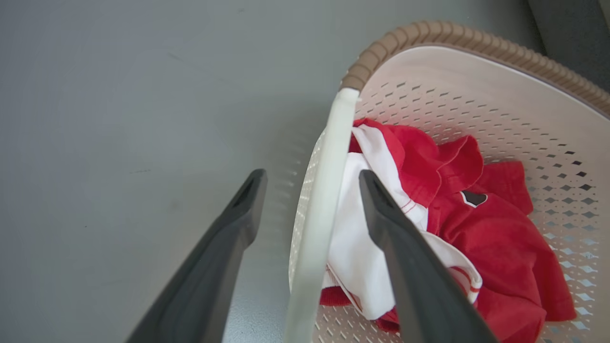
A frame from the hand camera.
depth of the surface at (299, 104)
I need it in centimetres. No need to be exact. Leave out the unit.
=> 23
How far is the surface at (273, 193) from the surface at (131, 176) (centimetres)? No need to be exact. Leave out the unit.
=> 12
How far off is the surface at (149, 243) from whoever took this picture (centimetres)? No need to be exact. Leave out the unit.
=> 19
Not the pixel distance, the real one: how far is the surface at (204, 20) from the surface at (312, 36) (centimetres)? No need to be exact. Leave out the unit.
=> 10
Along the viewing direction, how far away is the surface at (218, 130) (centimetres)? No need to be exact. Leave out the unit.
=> 21
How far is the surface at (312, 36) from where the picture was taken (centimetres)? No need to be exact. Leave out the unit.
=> 24
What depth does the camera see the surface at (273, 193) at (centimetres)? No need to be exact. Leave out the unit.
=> 22
